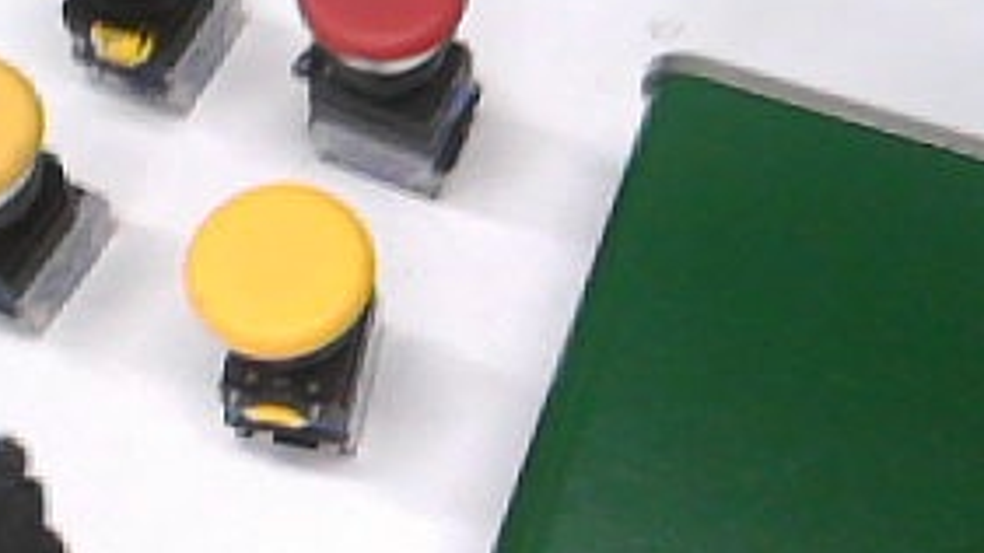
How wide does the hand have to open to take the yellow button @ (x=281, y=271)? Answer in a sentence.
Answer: Side to side, the width of the yellow button @ (x=281, y=271) is about 3.6 cm.
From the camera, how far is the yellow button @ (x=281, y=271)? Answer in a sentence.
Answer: Along the camera's viewing axis, the yellow button @ (x=281, y=271) is 34.6 cm out.
